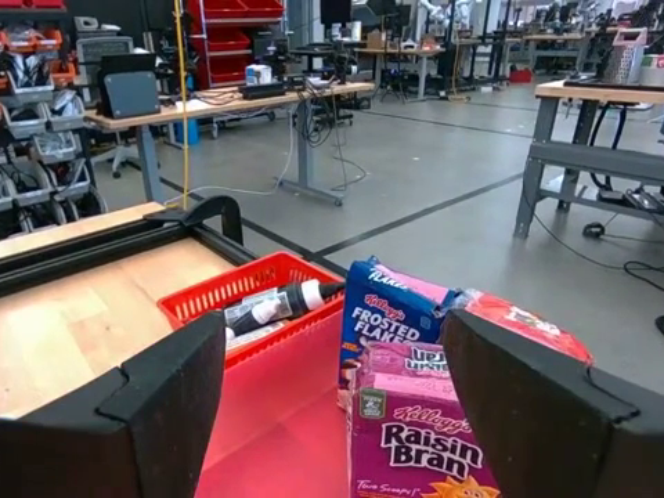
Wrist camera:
* **offset to the pink Raisin Bran box at pixel <415, 451>, gripper frame:** Right: 4.9 cm, then down: 10.9 cm, then forward: 7.0 cm.
